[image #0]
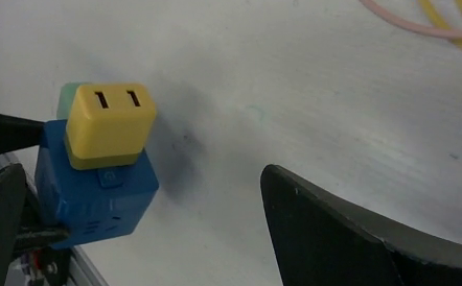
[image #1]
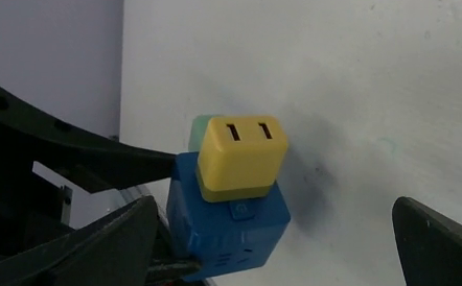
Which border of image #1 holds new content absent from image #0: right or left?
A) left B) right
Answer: A)
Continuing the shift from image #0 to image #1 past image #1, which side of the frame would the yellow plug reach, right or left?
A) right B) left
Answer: A)
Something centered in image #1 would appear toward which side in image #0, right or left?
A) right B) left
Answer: B)
